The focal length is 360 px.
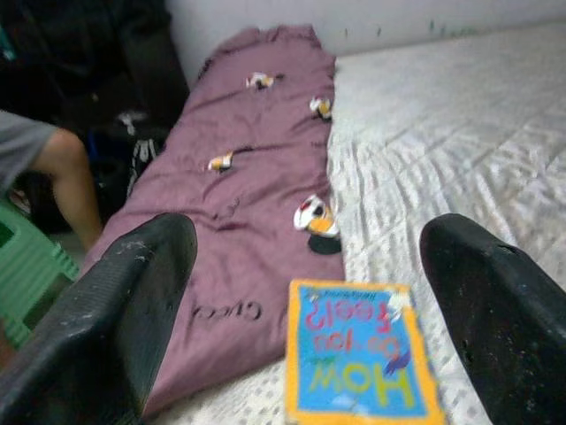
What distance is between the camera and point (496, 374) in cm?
6.9

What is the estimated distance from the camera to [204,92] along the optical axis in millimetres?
1128

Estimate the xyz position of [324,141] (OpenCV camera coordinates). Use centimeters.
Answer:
(8.5, -16.0, 81.1)

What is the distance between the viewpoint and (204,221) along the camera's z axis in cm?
63.3

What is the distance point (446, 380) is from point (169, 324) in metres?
0.383

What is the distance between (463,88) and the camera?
3.045ft

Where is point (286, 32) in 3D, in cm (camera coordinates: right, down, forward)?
(0.1, -63.6, 127.0)

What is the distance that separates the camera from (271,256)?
533 millimetres

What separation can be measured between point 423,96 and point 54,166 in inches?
39.06

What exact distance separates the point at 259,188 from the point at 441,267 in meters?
0.584

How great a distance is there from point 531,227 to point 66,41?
1186mm

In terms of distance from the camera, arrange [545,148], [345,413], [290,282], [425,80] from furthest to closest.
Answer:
[425,80]
[545,148]
[290,282]
[345,413]

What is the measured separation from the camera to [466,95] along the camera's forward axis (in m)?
0.892

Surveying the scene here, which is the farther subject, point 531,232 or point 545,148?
point 545,148

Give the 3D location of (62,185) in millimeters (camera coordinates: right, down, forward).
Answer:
(-623, -74, 994)

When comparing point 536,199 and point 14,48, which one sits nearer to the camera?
point 536,199

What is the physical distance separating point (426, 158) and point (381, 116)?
0.226 meters

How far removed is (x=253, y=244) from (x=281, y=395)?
0.232 m

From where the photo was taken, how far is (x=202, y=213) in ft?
2.151

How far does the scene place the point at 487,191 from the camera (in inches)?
23.43

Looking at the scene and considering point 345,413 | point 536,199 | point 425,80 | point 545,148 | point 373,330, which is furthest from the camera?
point 425,80

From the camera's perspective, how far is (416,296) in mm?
464

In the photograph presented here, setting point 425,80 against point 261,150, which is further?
point 425,80
